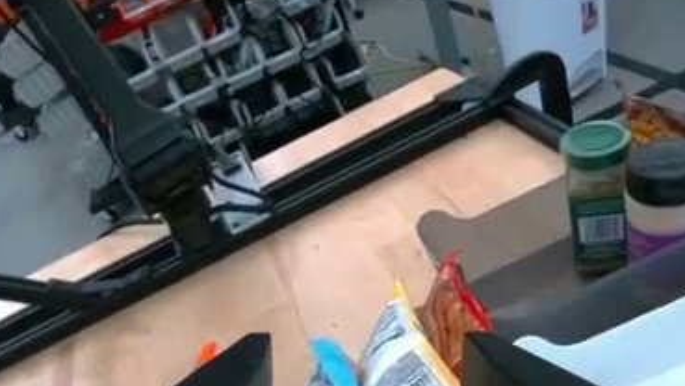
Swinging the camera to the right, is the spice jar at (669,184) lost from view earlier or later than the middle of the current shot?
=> later
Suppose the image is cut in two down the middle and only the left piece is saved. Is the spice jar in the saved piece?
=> no
